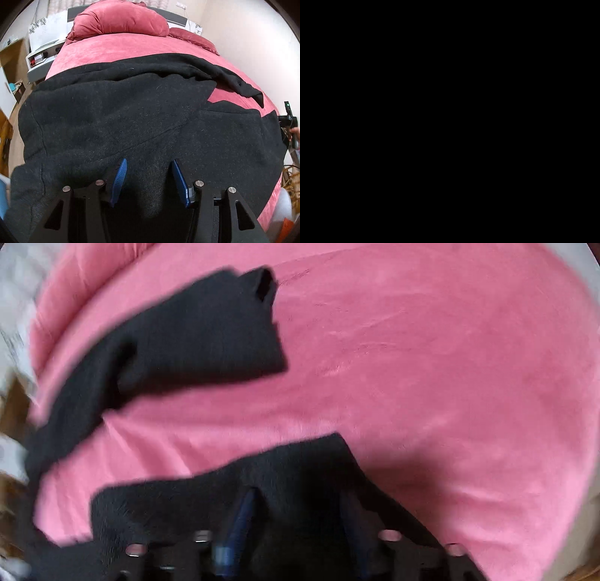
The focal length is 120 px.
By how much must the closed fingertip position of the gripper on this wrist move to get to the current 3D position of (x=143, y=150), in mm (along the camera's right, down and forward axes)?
(-6, -12, -7)

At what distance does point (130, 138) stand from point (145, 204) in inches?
2.86

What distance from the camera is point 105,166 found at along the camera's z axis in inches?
4.17

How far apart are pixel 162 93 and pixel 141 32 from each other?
0.899m

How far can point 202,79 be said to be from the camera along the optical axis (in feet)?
0.833

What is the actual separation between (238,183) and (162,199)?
120mm

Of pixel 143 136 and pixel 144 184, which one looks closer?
pixel 144 184

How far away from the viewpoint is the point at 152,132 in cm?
13.5

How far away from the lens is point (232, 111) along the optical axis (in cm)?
20.2

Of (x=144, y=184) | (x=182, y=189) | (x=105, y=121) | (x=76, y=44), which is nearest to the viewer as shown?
(x=182, y=189)

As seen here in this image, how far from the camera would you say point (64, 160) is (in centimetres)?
9.5

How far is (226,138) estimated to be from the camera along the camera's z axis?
0.524 feet

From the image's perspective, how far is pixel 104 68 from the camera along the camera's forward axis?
0.595ft

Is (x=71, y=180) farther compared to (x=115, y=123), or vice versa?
(x=115, y=123)

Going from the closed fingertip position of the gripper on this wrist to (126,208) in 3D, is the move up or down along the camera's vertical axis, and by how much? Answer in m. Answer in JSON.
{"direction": "down", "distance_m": 0.040}

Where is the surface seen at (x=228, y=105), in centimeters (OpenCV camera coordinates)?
(17.8, -5.5, 20.6)

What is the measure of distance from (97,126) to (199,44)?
4.734ft

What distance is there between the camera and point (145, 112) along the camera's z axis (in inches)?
5.70

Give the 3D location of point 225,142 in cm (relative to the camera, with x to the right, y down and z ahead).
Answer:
(12.1, 2.1, 15.4)

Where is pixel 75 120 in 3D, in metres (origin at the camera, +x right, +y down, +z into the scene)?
(-0.091, -0.012, 0.122)

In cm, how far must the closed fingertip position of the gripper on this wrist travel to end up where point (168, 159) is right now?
2.3

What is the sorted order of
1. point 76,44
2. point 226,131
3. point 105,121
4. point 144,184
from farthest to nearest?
point 76,44
point 226,131
point 105,121
point 144,184

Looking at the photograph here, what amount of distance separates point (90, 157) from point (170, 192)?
0.090 m

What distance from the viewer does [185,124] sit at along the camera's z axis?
157 mm

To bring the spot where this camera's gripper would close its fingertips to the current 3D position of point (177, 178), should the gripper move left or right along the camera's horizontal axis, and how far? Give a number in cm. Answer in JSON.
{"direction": "right", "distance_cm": 2.6}

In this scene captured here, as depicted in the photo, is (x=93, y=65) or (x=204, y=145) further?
(x=93, y=65)

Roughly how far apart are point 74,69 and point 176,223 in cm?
28.3
